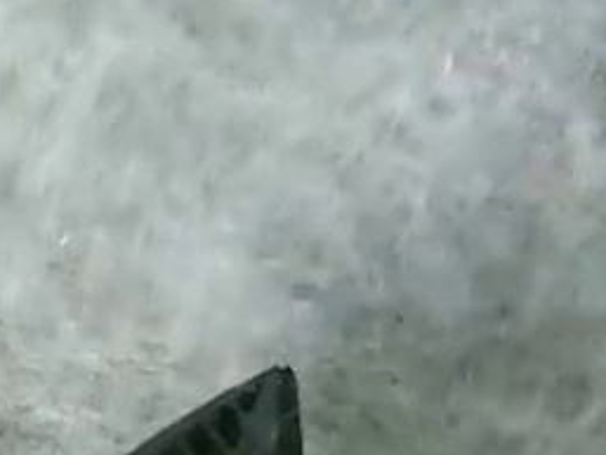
Tell me how far into the scene the point at x=460, y=76 sits, measured from the camera. Give it in cm. Number only. -> 14.0
Tell me how far into the scene the point at x=246, y=170 sits, measured from the camera. Give it in cm. Number only. -> 13.9
Tell me how far into the scene the point at x=340, y=170 sits, measured from the camera. Give it in cm. Number only. -> 14.0
Tell me how far into the scene the point at x=562, y=279 sits, measured from the camera. Give it in cm. Number only. -> 14.5
Tell me how far into the scene the point at x=62, y=173 sits, measured from the camera. Give it in cm. Number only. -> 13.6
Tell me how far into the scene the point at x=545, y=199 sits, measured from the camera. Give it in cm. Number only. -> 14.3
